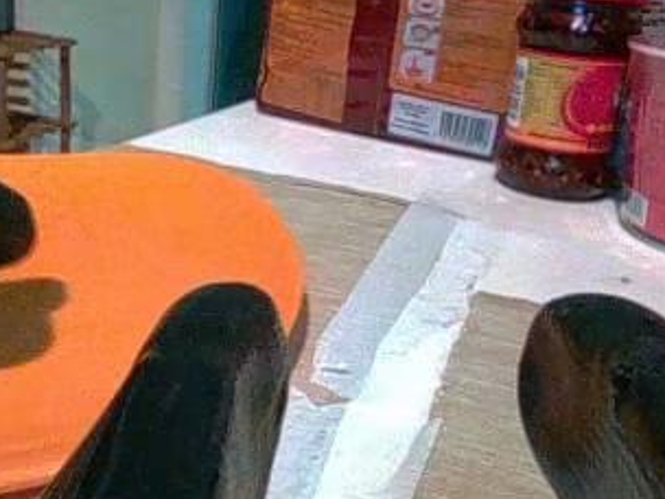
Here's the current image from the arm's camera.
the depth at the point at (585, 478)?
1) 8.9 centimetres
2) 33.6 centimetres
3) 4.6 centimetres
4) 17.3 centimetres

1) 8.9 centimetres

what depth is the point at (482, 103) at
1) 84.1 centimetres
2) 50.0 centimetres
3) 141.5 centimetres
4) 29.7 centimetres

2) 50.0 centimetres

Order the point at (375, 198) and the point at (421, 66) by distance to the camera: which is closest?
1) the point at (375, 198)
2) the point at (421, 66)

1) the point at (375, 198)

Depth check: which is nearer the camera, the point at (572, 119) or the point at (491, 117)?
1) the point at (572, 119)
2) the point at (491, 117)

1) the point at (572, 119)

